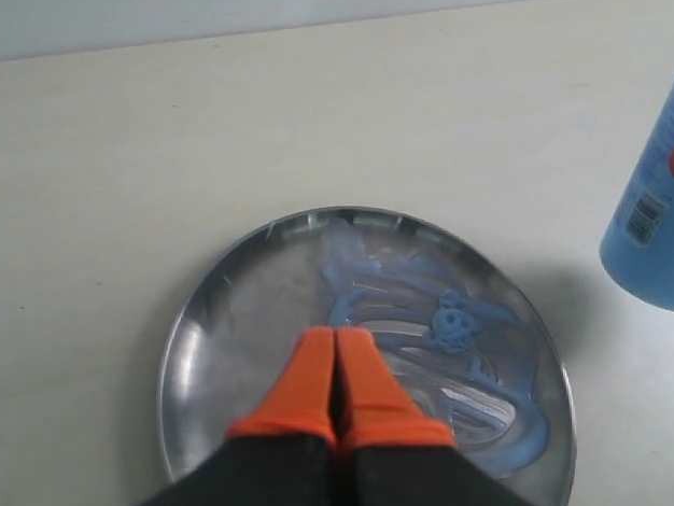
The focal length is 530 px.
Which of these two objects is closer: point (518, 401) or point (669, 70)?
point (518, 401)

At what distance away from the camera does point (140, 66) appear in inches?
18.29

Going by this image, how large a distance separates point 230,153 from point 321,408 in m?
0.372

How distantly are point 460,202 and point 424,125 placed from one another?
0.090 m

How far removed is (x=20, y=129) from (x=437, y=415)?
1.220 ft

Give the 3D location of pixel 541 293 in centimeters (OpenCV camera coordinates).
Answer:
(15.3, 3.0, 40.4)

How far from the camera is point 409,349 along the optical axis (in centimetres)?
36.3

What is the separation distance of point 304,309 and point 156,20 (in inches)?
11.57

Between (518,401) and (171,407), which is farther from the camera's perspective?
(518,401)

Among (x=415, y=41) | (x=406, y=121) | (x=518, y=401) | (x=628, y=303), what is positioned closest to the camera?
(x=518, y=401)

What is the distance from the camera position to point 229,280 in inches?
14.24

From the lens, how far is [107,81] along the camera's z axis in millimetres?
448

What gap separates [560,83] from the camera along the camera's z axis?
54.5 cm

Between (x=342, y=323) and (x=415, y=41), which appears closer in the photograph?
(x=342, y=323)

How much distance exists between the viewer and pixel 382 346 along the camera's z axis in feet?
1.186

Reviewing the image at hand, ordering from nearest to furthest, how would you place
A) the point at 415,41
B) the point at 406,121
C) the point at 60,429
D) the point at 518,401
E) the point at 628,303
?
1. the point at 60,429
2. the point at 518,401
3. the point at 628,303
4. the point at 406,121
5. the point at 415,41

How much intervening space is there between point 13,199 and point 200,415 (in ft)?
0.681

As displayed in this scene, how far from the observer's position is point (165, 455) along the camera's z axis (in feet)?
1.004

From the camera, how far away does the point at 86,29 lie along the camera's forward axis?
442 millimetres

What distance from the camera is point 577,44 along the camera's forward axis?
0.587m

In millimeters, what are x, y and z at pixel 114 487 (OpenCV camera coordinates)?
(-121, 127, 297)

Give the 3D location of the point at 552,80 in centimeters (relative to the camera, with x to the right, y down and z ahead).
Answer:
(22.3, -17.9, 54.5)

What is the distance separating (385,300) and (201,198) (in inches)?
6.27
